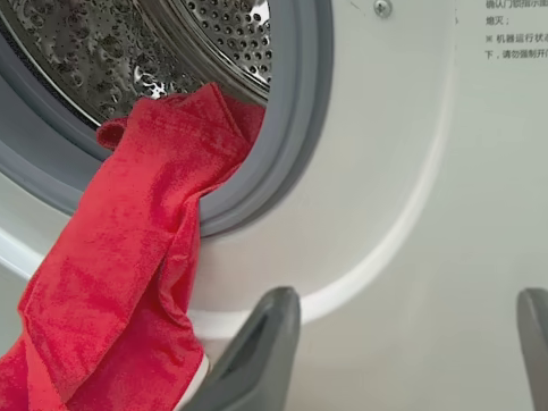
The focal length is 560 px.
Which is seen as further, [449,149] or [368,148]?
[368,148]

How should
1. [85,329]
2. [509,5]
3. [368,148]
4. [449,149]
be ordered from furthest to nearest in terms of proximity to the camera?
1. [85,329]
2. [368,148]
3. [449,149]
4. [509,5]

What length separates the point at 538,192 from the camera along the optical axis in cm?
23.7

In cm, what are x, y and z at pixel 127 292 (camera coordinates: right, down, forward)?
(-8.7, 5.3, 35.7)

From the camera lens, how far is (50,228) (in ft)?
1.44

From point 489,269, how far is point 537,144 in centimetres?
7.2

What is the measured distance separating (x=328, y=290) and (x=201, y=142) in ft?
0.41

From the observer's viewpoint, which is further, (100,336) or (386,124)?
(100,336)

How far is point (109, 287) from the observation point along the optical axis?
359 mm

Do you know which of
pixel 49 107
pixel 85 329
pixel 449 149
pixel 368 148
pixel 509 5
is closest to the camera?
pixel 509 5

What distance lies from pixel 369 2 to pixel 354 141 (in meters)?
0.07

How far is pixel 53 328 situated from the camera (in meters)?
0.34

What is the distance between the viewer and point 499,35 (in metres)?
0.21

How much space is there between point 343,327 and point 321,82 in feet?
0.48

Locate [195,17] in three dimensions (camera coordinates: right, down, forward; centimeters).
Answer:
(-8.4, -21.2, 71.0)

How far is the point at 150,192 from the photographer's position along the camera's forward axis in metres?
0.37

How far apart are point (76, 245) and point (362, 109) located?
0.20m

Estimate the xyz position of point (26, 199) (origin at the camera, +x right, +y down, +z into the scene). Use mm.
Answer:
(-169, -2, 433)

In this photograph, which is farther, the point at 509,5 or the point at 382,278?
the point at 382,278

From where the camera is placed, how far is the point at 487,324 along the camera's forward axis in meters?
0.29

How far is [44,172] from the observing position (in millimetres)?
407

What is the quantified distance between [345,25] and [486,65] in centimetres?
6.8

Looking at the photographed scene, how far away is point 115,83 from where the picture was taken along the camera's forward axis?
0.63 m
